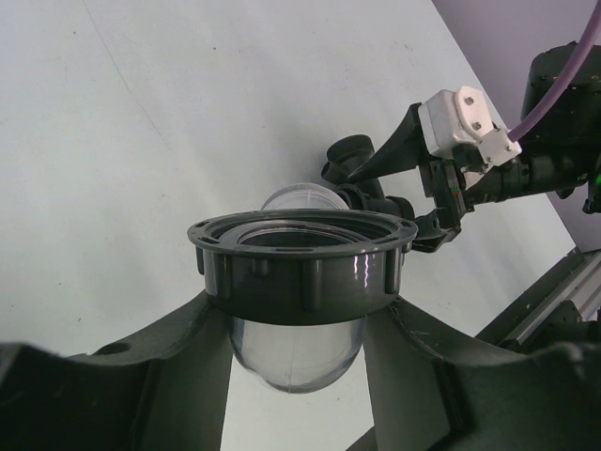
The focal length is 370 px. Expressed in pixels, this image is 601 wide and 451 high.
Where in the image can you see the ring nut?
(302, 268)

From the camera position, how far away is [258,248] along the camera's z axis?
0.097 m

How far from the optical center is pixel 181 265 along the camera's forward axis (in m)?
0.342

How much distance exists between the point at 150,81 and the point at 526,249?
61.3 cm

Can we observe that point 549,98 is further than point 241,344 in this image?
Yes

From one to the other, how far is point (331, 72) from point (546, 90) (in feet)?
1.066

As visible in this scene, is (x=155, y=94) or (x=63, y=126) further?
(x=155, y=94)

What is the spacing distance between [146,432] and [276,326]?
0.049 meters

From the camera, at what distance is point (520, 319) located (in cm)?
55.4

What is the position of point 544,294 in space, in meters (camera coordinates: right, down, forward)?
(0.397, 0.106, 0.605)

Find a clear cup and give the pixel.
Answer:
(296, 357)

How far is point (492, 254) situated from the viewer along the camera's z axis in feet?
1.869

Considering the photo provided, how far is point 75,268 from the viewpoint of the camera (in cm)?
30.1

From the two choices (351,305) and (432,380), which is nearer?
(432,380)

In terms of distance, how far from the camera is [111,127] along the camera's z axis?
1.160 feet

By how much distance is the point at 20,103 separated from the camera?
1.053 feet

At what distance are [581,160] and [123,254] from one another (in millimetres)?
403

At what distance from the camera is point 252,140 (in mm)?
428

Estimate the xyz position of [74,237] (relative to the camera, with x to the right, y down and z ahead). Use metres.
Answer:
(-0.192, 0.006, 0.308)
